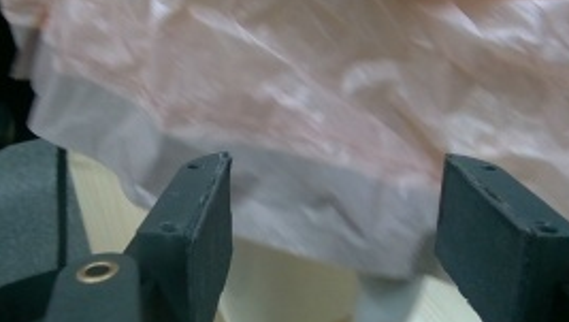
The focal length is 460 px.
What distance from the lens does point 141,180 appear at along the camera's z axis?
0.521ft

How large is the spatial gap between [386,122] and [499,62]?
0.037 metres

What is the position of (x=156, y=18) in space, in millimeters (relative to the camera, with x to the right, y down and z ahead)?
(-41, -46, 151)

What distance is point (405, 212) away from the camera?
121 mm

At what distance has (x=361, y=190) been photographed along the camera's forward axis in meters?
0.129

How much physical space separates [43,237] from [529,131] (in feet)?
4.382

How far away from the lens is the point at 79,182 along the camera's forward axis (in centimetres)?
48.4

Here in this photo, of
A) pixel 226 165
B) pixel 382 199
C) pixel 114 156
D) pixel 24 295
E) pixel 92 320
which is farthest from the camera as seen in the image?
pixel 24 295

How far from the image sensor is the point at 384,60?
0.131 m

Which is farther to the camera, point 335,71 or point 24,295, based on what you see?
point 24,295

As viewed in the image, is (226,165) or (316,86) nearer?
(226,165)

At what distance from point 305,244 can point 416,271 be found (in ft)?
0.106

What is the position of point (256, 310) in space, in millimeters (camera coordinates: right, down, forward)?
(-14, 76, 236)

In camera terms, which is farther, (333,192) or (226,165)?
(333,192)

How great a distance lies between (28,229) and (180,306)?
1.389m

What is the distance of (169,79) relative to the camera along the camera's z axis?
0.490 ft

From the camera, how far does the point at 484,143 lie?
132mm

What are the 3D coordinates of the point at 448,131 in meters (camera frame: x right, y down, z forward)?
(0.047, -0.009, 0.132)

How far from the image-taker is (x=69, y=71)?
6.50 inches

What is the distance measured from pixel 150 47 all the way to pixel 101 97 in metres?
0.027

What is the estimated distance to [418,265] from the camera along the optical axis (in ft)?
0.413

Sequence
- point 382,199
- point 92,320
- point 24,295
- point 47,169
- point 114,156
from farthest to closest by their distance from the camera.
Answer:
point 47,169 → point 24,295 → point 114,156 → point 382,199 → point 92,320
